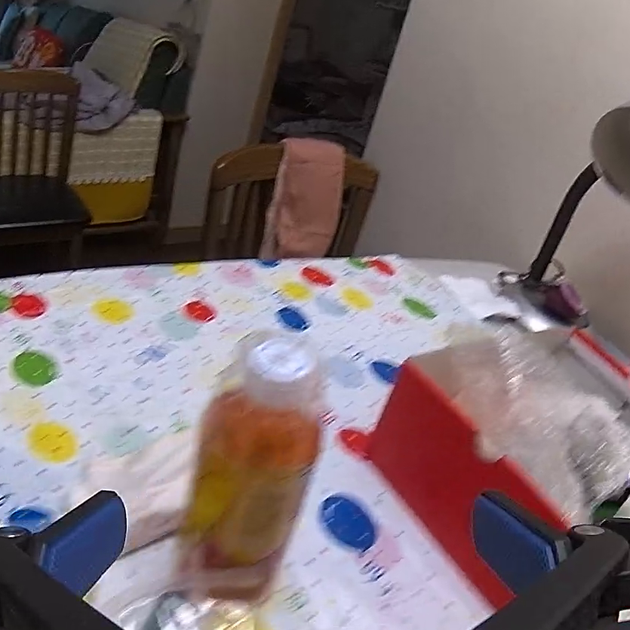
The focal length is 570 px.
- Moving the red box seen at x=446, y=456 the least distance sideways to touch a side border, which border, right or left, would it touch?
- right
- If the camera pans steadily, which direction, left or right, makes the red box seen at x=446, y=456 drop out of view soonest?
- left
